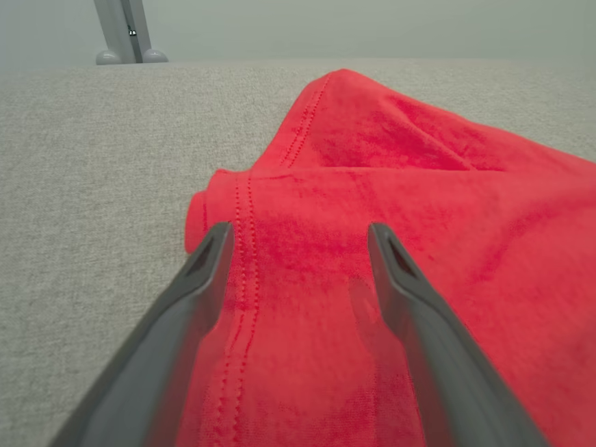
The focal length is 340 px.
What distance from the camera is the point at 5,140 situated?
0.170 meters

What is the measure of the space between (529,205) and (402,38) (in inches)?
22.02

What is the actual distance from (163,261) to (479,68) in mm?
320

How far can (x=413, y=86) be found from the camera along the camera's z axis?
0.255 meters

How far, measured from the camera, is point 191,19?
1.597 ft

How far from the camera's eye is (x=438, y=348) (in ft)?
0.217

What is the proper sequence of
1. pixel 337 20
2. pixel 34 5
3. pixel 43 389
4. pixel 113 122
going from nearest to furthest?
pixel 43 389
pixel 113 122
pixel 34 5
pixel 337 20

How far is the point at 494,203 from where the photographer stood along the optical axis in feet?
0.447

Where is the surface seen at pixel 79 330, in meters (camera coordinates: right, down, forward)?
(-0.073, 0.036, 0.110)

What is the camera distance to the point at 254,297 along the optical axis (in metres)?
0.115

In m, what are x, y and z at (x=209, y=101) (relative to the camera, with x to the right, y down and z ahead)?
(-0.056, -0.078, 0.210)

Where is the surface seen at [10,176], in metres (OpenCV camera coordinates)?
(-0.137, -0.022, 0.152)

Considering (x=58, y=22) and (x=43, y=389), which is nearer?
(x=43, y=389)

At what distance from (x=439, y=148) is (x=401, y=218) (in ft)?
0.169

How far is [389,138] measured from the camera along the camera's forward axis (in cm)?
16.4

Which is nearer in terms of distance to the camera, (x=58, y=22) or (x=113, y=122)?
(x=113, y=122)

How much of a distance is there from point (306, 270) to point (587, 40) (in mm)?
910

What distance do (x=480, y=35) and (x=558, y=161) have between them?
58.4cm

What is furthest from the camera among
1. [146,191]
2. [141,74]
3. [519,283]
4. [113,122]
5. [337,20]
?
[337,20]

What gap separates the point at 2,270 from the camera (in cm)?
12.0

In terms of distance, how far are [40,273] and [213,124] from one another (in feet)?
0.375

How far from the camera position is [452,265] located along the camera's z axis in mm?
124

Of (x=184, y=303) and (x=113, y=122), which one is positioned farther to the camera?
(x=113, y=122)
